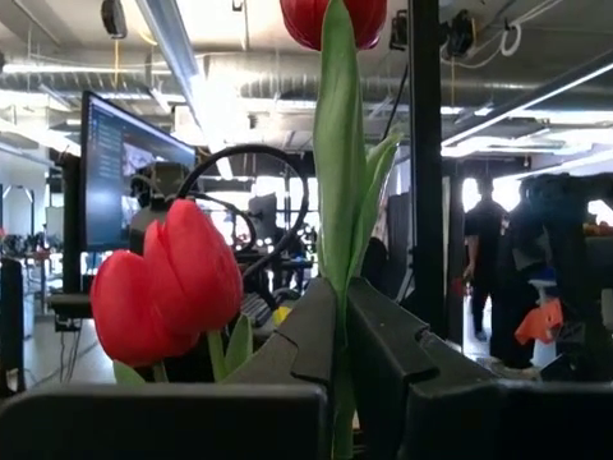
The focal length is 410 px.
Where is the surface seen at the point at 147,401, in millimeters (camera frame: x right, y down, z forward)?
(-13, 14, 34)

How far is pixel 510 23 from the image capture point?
361.7cm

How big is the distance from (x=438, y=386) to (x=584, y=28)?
186.66 inches

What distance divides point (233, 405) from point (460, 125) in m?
5.152

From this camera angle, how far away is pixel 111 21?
3.316m

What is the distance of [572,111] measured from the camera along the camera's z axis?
444.4 cm

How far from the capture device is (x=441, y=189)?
0.575 meters

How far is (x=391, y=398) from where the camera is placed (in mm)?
68

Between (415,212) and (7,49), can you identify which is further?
(7,49)

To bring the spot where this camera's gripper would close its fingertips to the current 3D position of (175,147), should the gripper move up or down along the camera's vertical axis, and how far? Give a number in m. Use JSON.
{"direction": "up", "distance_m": 0.324}

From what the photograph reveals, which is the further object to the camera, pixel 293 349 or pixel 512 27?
pixel 512 27

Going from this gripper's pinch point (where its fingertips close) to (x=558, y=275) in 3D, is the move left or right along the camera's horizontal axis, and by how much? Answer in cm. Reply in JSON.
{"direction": "right", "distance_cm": 38.0}

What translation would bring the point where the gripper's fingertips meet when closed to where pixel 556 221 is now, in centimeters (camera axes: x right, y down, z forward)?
(38.0, -3.3, 53.5)

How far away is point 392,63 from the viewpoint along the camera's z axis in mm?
4125

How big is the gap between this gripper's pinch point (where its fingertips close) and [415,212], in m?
0.486

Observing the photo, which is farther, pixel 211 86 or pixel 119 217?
pixel 211 86

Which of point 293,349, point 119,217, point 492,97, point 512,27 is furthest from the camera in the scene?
point 492,97

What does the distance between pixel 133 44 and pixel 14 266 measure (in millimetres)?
2298

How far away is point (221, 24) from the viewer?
11.659 ft

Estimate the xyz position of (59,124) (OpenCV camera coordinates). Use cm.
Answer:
(-286.2, -121.9, 472.1)

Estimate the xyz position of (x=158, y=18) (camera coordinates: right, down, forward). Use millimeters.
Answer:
(-857, -1226, 2382)

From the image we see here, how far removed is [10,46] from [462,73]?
428.4 cm

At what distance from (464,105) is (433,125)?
406.7 cm

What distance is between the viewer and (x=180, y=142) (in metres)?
1.557

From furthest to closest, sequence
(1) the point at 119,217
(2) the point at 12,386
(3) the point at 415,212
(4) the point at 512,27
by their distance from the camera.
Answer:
(4) the point at 512,27
(2) the point at 12,386
(1) the point at 119,217
(3) the point at 415,212

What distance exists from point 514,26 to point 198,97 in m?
2.880

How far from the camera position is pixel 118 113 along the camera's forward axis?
1187 millimetres
